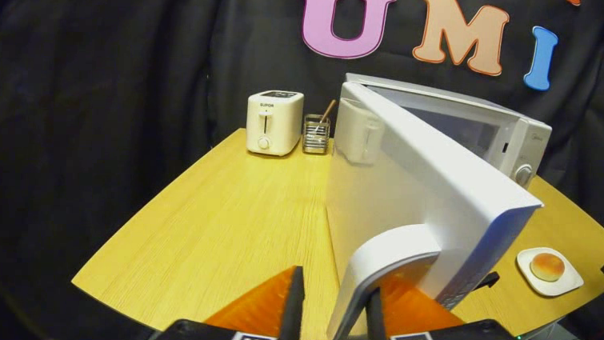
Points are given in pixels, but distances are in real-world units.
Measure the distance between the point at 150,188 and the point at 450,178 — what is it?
758mm

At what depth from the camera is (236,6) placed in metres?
0.669

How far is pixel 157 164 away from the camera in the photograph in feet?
2.236

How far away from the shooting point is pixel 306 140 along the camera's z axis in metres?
0.701

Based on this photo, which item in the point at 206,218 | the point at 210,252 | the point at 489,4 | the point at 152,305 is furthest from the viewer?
the point at 489,4

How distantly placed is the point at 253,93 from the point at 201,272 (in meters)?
0.685

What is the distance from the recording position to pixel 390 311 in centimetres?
8.8

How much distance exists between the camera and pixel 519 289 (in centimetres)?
23.2

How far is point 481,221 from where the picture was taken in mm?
79

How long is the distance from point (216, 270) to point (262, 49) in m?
0.736

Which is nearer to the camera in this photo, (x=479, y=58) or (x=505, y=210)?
(x=505, y=210)

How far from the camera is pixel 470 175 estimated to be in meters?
0.098

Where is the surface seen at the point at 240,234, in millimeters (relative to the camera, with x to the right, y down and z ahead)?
(-95, 111, 369)

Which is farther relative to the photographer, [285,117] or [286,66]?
[286,66]

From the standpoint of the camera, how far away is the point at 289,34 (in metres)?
0.706

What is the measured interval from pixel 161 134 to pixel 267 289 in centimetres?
72.6

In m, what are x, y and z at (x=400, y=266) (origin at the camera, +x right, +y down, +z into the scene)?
(0.043, 0.051, 0.103)

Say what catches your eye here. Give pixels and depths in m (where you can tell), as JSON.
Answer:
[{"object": "small wire holder", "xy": [316, 134]}, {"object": "microwave door", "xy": [430, 186], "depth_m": 0.116}, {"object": "white door handle", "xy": [374, 274], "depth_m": 0.105}, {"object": "wooden table", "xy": [206, 233], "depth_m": 0.363}, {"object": "white toaster", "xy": [274, 121], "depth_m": 0.589}]
